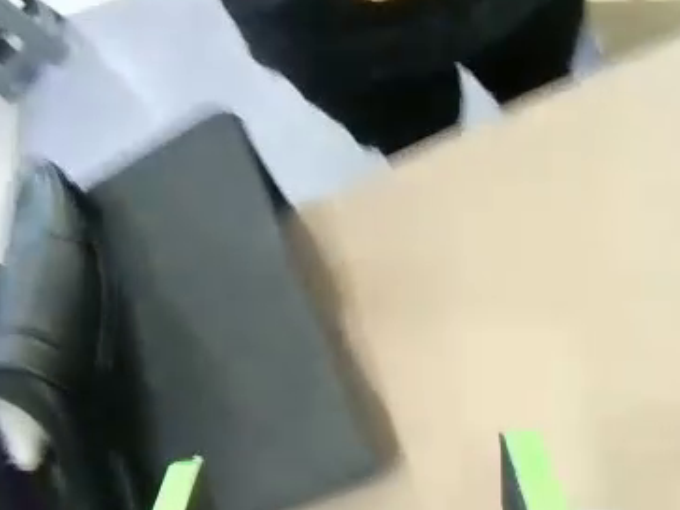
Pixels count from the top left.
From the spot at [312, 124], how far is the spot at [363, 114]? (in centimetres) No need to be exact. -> 107
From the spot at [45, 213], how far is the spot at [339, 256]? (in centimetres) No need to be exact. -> 20
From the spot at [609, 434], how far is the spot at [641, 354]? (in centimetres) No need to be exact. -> 5
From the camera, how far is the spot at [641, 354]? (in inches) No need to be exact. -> 15
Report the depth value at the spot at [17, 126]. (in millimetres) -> 2400
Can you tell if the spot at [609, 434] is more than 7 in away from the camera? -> yes
